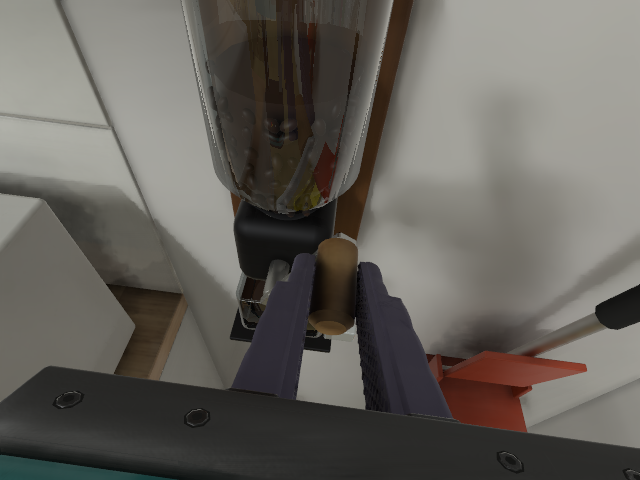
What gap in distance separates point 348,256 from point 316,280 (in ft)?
0.074

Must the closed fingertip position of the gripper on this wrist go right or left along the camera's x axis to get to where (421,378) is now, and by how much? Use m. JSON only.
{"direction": "right", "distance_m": 0.021}

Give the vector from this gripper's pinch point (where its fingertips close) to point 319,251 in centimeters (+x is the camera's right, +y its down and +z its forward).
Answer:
(-0.9, -1.5, -0.1)

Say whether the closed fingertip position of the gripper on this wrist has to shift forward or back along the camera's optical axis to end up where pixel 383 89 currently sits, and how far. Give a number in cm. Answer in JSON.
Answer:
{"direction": "forward", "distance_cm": 6.0}

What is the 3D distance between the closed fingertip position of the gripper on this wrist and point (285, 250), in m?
0.082

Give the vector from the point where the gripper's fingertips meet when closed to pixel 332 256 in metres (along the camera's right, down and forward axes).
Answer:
(-0.002, -0.012, -0.011)

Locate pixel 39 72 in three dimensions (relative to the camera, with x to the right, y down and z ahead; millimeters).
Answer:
(-236, -141, 301)

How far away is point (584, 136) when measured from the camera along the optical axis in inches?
11.73

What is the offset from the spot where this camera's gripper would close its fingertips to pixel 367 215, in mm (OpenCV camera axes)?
(44, -49, 190)

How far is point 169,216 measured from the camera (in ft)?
1.428

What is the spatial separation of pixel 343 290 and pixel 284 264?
0.362ft

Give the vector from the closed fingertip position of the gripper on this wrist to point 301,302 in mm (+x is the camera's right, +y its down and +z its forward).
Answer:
(-16, 3, -64)

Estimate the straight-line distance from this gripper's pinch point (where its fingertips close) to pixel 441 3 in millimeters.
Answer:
194

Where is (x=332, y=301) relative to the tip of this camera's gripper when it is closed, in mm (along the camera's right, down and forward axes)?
(-2, 9, -29)

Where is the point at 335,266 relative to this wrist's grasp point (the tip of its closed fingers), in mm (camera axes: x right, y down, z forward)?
(0, -7, -16)

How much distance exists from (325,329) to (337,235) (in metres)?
0.054

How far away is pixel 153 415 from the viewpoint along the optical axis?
0.066m

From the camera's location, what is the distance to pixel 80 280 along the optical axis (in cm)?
38.4

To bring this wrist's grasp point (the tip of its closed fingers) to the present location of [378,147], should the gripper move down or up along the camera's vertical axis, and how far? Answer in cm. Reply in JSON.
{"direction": "up", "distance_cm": 10.1}

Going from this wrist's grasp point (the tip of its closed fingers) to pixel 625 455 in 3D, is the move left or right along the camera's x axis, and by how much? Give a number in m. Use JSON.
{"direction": "right", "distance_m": 0.053}
